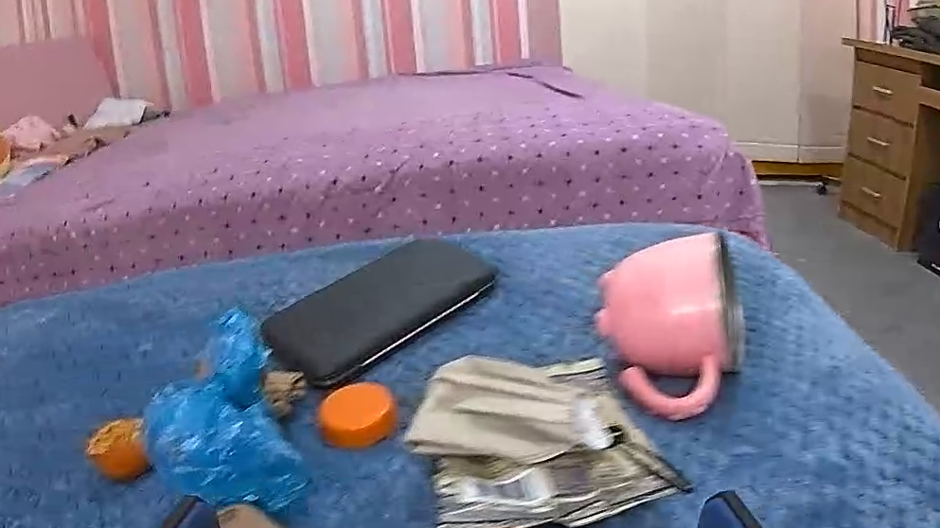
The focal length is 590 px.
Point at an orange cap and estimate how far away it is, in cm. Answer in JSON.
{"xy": [357, 415], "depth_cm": 28.9}
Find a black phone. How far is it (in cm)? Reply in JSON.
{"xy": [381, 308], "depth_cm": 36.8}
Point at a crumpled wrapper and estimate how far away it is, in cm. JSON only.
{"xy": [532, 445], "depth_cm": 23.4}
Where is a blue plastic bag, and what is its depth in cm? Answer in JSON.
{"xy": [222, 428], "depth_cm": 22.1}
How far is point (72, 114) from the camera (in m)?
2.089
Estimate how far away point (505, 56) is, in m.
2.666
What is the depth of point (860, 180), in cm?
180.7
